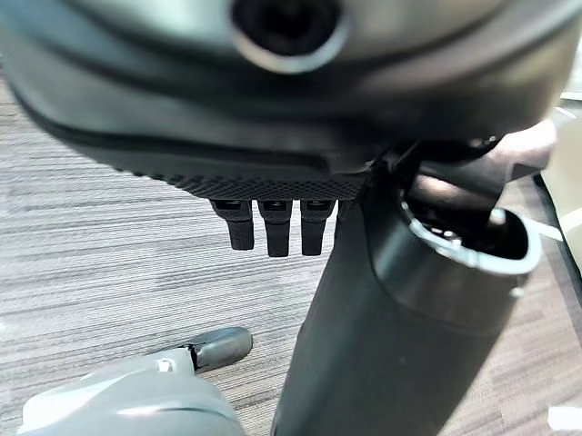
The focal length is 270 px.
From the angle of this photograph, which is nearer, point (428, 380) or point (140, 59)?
point (140, 59)

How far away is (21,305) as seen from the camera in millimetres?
492

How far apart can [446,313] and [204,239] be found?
0.59 metres

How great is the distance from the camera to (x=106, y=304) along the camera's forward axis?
52.2 centimetres

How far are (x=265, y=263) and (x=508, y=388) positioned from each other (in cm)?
76.6

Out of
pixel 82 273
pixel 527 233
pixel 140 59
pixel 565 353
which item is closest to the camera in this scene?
pixel 140 59

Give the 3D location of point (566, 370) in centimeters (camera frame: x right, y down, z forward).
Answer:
(81.8, 44.3, 84.9)

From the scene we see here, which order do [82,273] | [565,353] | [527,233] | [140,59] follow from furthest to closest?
[565,353]
[82,273]
[527,233]
[140,59]

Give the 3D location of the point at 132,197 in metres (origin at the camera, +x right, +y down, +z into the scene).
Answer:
(-0.361, -0.065, 0.581)

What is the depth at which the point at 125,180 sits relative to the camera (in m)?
0.58

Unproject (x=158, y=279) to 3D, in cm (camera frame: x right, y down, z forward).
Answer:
(-29.3, 10.2, 55.6)

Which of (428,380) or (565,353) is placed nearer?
(428,380)

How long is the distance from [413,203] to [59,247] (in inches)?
26.56

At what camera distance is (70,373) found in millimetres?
494

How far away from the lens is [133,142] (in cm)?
5.7

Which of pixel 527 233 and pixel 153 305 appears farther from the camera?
pixel 153 305

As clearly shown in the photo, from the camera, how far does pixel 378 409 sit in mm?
84

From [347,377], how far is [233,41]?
3.54 inches

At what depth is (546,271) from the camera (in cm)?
91.3

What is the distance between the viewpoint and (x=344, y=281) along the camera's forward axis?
0.08m

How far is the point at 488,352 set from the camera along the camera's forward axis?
0.241 ft

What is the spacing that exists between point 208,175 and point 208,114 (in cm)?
2.4
